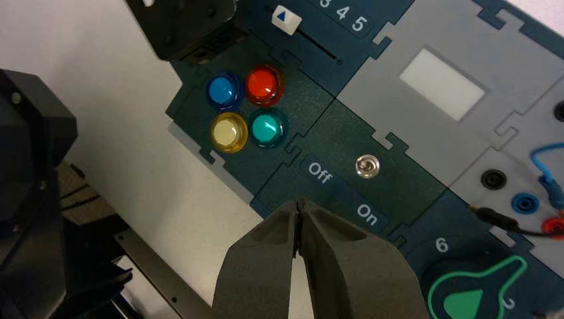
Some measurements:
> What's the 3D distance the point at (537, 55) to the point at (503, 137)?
around 5 cm
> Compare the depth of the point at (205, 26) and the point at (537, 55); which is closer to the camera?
the point at (205, 26)
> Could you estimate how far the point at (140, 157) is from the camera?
around 36 cm
